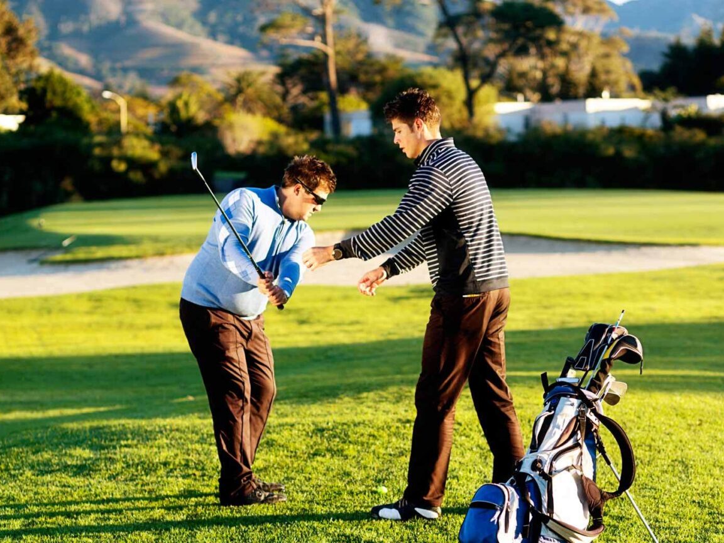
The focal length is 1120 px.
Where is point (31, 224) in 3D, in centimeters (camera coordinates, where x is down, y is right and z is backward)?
(-152, -1072, -3638)

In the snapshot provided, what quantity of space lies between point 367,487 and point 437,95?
7142 centimetres

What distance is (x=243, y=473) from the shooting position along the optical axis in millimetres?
6278

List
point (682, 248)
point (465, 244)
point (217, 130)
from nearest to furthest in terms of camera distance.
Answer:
1. point (465, 244)
2. point (682, 248)
3. point (217, 130)

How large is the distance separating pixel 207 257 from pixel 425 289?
14066 mm

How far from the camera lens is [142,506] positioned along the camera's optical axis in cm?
635

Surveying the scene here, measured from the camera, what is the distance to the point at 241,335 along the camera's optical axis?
21.0ft

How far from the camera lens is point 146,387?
12228 millimetres

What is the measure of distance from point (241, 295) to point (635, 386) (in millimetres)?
4667

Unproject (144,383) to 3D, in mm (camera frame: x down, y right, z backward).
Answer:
(1253, -2424, -12511)

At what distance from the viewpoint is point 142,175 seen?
55.2 metres

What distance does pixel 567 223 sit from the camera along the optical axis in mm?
31455

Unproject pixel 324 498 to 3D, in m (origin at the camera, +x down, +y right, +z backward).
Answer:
(1.30, -0.21, -6.38)

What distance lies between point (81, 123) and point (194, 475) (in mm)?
63844

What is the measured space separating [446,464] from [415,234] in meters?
1.25

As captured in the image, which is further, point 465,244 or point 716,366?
point 716,366

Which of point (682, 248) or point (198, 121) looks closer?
point (682, 248)

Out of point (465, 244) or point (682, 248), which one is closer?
point (465, 244)

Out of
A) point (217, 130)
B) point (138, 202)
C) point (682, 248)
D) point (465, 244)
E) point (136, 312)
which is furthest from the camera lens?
point (217, 130)

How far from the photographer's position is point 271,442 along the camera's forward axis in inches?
303

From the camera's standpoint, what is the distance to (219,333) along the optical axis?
6.26m

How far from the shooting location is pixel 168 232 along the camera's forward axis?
29733 mm

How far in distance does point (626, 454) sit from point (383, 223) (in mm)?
1806
